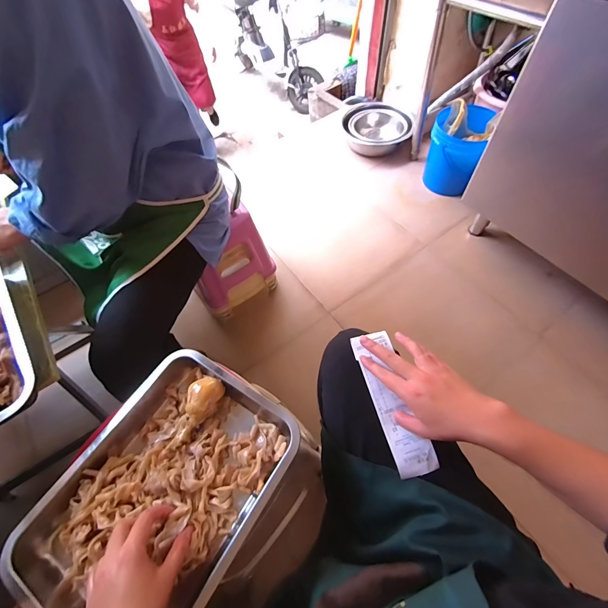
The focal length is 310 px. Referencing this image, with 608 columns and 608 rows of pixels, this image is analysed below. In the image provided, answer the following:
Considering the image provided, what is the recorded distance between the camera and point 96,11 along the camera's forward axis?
41.1 cm

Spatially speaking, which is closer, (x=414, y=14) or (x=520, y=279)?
(x=520, y=279)

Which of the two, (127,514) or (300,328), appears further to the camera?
(300,328)

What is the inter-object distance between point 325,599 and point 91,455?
0.377 m

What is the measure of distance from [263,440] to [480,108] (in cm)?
157.2

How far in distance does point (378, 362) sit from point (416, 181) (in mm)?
1298

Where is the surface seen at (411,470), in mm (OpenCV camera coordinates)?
(145, 226, 425)

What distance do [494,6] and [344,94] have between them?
128.5cm

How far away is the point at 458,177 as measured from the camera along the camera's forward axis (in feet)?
4.289

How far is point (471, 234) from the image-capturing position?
1211mm

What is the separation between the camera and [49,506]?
45.0cm

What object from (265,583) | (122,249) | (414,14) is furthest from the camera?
(414,14)

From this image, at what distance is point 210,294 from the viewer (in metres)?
1.080

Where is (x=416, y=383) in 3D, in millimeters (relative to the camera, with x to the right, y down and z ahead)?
(146, 103, 405)

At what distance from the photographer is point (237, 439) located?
0.484m

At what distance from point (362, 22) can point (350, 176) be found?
80.8 cm

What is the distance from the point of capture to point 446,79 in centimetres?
143.1

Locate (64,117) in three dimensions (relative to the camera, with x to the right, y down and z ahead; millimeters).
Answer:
(-334, -260, 435)

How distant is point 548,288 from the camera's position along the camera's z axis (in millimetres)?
1001

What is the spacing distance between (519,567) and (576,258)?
1484mm

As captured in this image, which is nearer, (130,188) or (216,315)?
(130,188)

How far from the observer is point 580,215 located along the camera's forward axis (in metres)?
1.268

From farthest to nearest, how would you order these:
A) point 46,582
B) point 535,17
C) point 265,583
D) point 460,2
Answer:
point 460,2 → point 535,17 → point 265,583 → point 46,582
